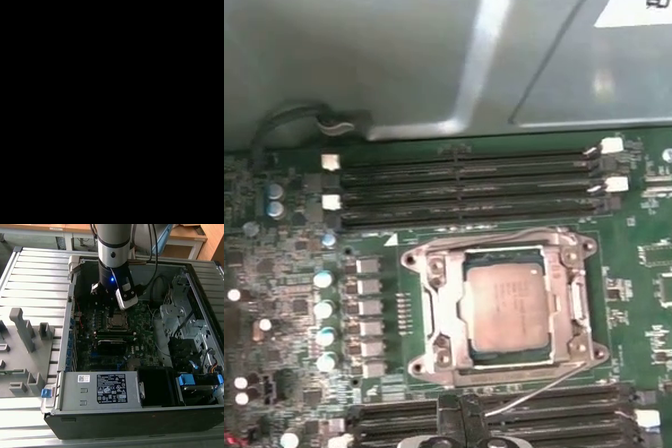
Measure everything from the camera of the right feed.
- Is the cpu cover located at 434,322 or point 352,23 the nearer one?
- point 352,23
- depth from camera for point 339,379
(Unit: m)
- 0.222m
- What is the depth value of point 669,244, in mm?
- 245mm
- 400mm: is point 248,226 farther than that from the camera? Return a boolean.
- false
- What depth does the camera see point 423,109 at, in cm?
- 21.6cm
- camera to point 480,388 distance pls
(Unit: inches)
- 8.9in
